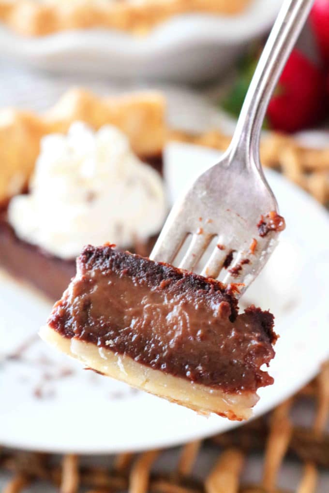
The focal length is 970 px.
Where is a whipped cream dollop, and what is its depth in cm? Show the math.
Position in the image: (88, 194)
Edges: (8, 210), (160, 179)
Size in pixels = √((160 - 8)² + (210 - 179)²) = 155 px
Real size ≈ 5.4 cm
Depth = focal length × real size / size in pixels = 970 × 5.4 / 155 = 33.8 cm
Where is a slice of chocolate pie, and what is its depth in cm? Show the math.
Position in the image: (162, 331)
Edges: (66, 292), (271, 378)
Size in pixels = √((271 - 66)² + (378 - 292)²) = 222 px
Real size ≈ 4.7 cm
Depth = focal length × real size / size in pixels = 970 × 4.7 / 222 = 20.5 cm
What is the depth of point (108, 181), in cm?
33.3
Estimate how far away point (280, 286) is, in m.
0.33
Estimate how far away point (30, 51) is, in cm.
44.3
